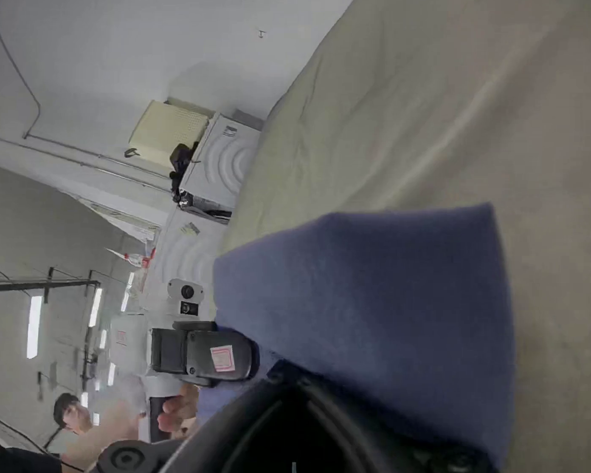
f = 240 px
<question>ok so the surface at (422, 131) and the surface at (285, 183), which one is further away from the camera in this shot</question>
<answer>The surface at (285, 183).</answer>
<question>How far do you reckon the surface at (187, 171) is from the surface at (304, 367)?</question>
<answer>134.0 centimetres.</answer>
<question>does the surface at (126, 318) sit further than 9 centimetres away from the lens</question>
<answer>Yes.</answer>
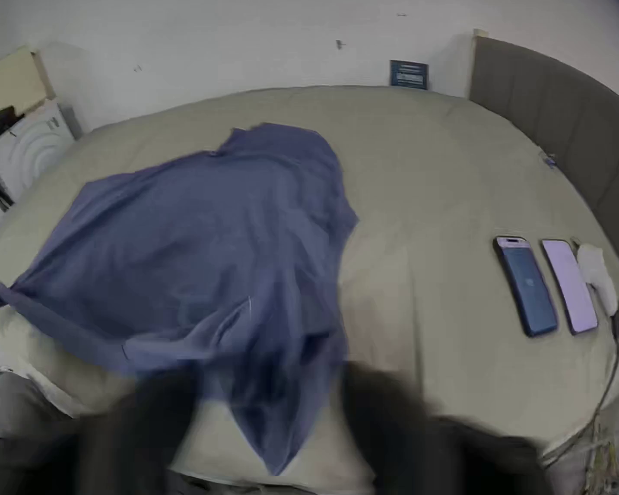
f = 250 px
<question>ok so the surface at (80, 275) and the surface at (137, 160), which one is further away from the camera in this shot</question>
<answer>The surface at (137, 160).</answer>
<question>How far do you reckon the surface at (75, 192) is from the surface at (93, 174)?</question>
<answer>8.3 centimetres.</answer>
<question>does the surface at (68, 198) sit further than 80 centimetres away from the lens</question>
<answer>No.</answer>
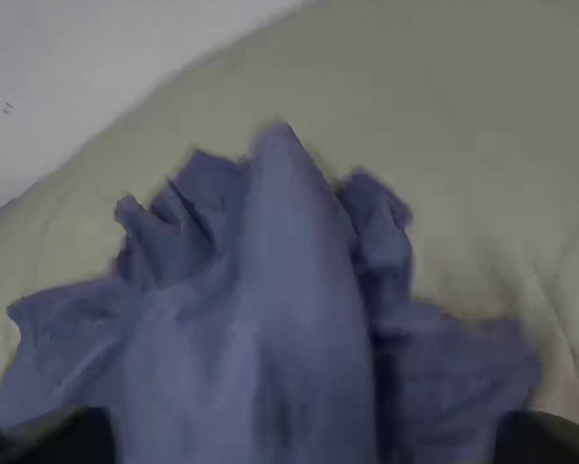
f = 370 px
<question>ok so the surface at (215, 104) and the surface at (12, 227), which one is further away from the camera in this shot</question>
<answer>The surface at (12, 227).</answer>
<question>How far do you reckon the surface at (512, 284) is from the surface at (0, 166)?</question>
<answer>152.5 centimetres.</answer>
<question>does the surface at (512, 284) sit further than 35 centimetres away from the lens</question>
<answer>No.</answer>
